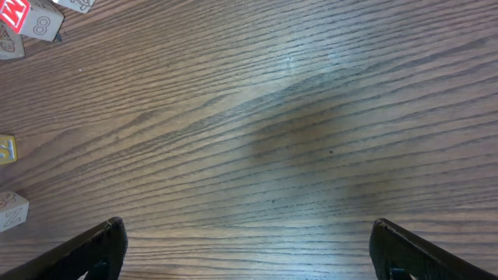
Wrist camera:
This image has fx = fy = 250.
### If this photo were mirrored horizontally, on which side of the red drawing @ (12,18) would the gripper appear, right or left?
left

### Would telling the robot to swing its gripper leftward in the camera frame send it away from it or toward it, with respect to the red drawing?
toward it

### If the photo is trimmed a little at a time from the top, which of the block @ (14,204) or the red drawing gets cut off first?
the red drawing

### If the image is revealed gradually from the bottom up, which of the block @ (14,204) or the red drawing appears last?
the red drawing

